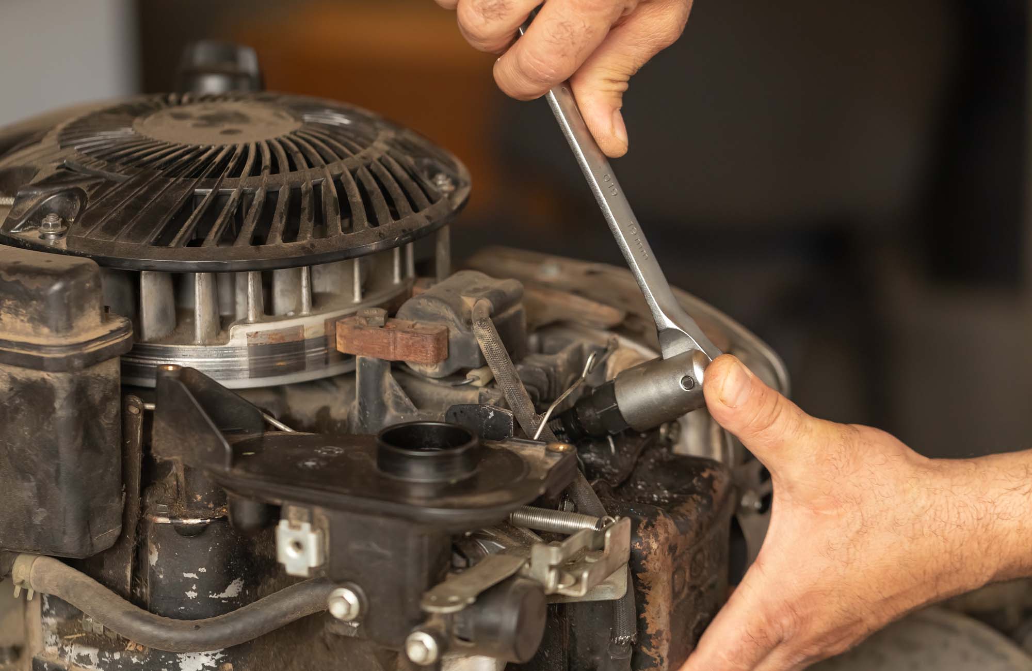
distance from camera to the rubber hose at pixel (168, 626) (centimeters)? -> Looks like 67.4 centimeters.
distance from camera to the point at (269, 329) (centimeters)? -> Looks like 71.9 centimeters.
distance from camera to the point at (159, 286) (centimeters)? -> Looks like 71.5 centimeters.
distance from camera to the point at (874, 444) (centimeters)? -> Looks like 73.0 centimeters.
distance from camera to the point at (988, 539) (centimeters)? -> Looks like 75.4 centimeters.
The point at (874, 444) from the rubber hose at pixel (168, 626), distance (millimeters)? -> I'd say 300 millimeters.
